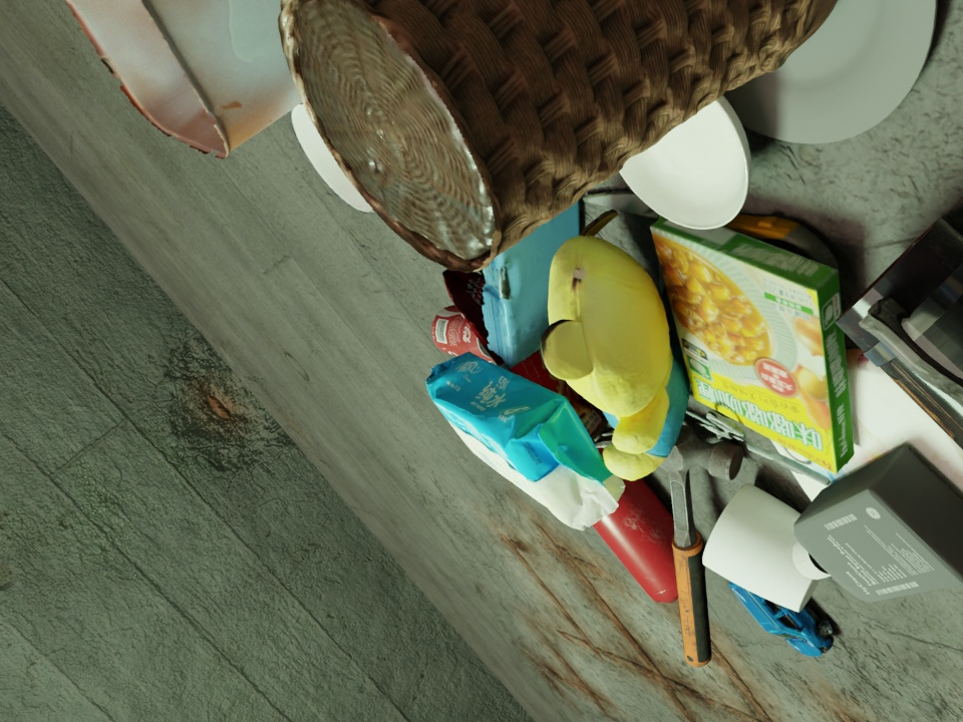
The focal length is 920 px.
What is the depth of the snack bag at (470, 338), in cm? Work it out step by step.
Edges: (446, 270), (594, 439)
Real span ≈ 21.2 cm
Span in pixels = √((594 - 446)² + (439 - 270)²) = 225 px
Distance = focal length × real span / span in pixels = 920 × 21.2 / 225 = 86.7 cm
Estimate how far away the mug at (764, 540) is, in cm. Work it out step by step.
Edges: (720, 514), (825, 577)
Real span ≈ 10.5 cm
Span in pixels = √((825 - 720)² + (577 - 514)²) = 122 px
Distance = focal length × real span / span in pixels = 920 × 10.5 / 122 = 79.2 cm
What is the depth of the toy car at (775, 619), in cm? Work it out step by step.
Edges: (729, 583), (830, 648)
Real span ≈ 11.7 cm
Span in pixels = √((830 - 729)² + (648 - 583)²) = 120 px
Distance = focal length × real span / span in pixels = 920 × 11.7 / 120 = 89.7 cm
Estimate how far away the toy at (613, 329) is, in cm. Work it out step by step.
Edges: (555, 252), (669, 452)
Real span ≈ 16.8 cm
Span in pixels = √((669 - 555)² + (452 - 252)²) = 230 px
Distance = focal length × real span / span in pixels = 920 × 16.8 / 230 = 67.2 cm
